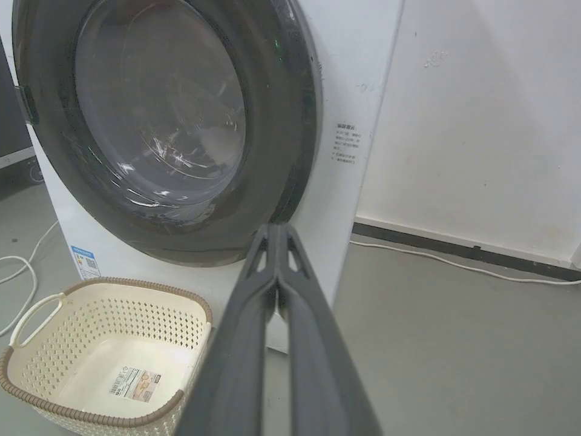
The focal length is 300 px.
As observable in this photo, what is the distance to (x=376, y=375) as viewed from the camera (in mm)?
623

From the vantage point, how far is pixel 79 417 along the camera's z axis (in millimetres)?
358

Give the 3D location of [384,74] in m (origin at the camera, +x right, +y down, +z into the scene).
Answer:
(0.099, -0.153, 0.319)

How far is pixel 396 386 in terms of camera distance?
1.985 ft

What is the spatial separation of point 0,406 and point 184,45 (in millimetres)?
700

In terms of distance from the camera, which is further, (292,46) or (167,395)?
(167,395)

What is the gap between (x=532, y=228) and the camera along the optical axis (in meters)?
0.878

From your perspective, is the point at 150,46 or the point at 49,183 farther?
the point at 49,183

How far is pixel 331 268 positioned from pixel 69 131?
48.3cm

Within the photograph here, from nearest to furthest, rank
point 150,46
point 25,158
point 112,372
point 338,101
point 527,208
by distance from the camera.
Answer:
point 338,101 < point 150,46 < point 112,372 < point 527,208 < point 25,158

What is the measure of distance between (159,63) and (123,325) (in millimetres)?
522

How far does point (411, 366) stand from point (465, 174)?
1.763ft

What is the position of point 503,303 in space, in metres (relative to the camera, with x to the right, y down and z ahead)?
(0.577, 0.231, 0.828)

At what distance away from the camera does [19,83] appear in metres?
0.420

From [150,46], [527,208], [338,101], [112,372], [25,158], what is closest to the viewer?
[338,101]

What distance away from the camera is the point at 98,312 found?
0.578 metres

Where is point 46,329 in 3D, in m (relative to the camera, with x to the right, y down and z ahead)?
(-0.433, 0.198, 0.483)

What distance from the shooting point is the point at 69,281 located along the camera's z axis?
737 mm

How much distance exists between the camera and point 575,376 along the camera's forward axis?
2.133 ft

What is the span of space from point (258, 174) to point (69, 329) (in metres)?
0.499

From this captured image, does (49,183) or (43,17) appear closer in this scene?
(43,17)

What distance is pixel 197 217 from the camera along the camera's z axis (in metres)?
0.446

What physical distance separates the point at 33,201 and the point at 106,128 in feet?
2.974
